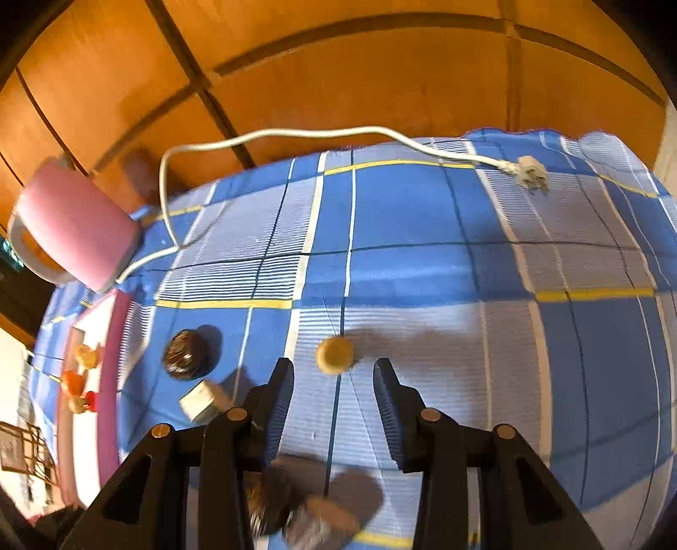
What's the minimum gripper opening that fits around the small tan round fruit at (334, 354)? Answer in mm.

About 25 mm.

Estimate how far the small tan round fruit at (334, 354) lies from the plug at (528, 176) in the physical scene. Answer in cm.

Somewhere around 23.9 cm.

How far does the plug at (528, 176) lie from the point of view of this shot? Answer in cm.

Close to 17.6 cm.

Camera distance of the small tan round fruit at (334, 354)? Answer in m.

The small tan round fruit at (334, 354) sits about 0.151 m away.

